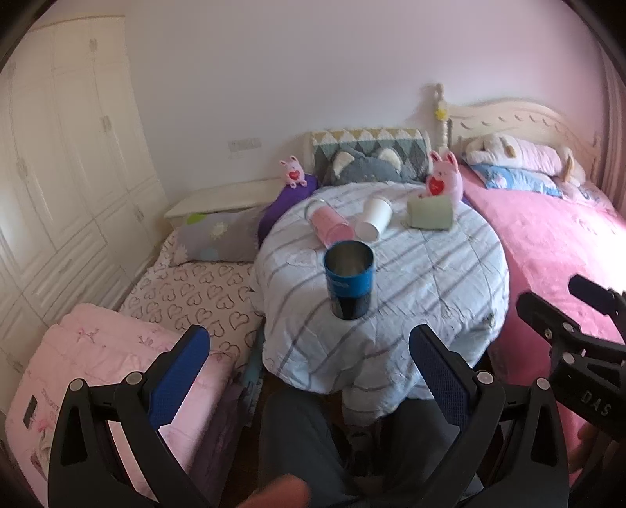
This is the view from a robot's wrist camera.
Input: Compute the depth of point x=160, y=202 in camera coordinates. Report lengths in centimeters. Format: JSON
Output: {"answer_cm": 185.4}
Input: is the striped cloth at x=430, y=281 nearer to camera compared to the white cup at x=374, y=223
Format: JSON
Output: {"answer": true}
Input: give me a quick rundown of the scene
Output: It's a bedroom with pale walls, white built-in wardrobes on the left and a pink-covered bed on the right. In the middle, a round surface draped in a striped quilted cloth holds several cups and a pink rabbit toy. Black gripper jaws come in from the bottom, and someone's legs in dark trousers are visible below the cloth.
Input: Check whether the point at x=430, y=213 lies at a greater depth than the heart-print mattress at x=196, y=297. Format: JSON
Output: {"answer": false}
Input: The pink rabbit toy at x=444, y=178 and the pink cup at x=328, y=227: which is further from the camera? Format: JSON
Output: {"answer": "pink rabbit toy"}
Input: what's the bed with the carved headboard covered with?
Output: a pink bedspread
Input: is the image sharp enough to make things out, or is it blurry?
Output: It's reasonably clear overall, with a slightly soft, wide-angle look.
